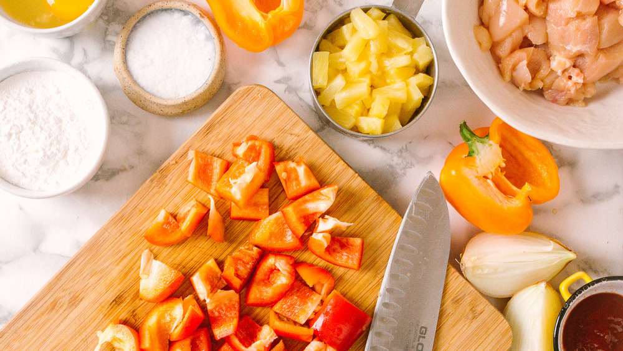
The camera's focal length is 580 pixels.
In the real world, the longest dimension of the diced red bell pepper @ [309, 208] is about 4 cm.
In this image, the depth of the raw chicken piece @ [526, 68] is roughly 36 cm.
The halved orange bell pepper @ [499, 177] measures 8 cm across.
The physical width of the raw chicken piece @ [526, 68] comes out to 3 cm.
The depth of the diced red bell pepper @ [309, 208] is 40 cm.
